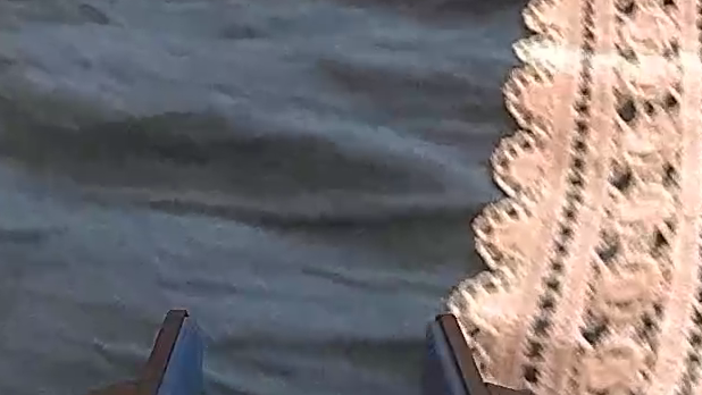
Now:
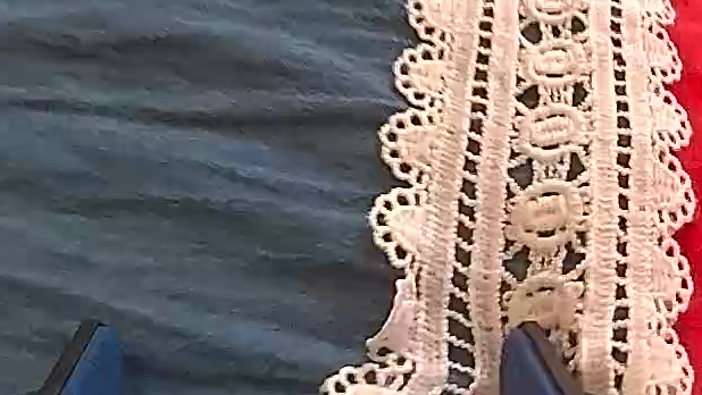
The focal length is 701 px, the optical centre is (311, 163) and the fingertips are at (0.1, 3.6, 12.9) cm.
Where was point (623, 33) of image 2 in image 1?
out of view
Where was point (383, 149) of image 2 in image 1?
[477, 240]
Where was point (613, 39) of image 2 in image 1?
out of view
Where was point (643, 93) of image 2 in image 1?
out of view
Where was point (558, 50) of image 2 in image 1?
[651, 130]
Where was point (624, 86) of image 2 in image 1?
out of view
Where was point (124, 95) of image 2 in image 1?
[235, 197]
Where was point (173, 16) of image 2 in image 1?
[279, 118]
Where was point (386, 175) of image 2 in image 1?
[478, 264]
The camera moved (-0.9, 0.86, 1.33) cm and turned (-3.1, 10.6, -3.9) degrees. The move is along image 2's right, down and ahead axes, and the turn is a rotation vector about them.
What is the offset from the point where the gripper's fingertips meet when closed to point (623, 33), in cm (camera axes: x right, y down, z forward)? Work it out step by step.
Same point in image 1: out of view, so can't triangulate
Depth by eye ≈ 15.1 cm
Right of the camera ≈ 7.3 cm
Down from the camera ≈ -3.1 cm
From the fingertips = (right, down, depth) - fingertips = (7.3, -3.1, 15.1) - (0.1, 3.6, 12.9) = (7.2, -6.7, 2.2) cm
Is that point where the fingertips would close? no
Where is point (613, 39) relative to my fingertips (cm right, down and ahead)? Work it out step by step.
Same point in image 1: out of view, so can't triangulate
Depth by eye ≈ 15.0 cm
Right of the camera ≈ 7.0 cm
Down from the camera ≈ -2.9 cm
From the fingertips = (right, down, depth) - fingertips = (7.0, -2.9, 15.0) - (0.1, 3.6, 12.9) = (6.9, -6.5, 2.1) cm
Is that point where the fingertips would close? no
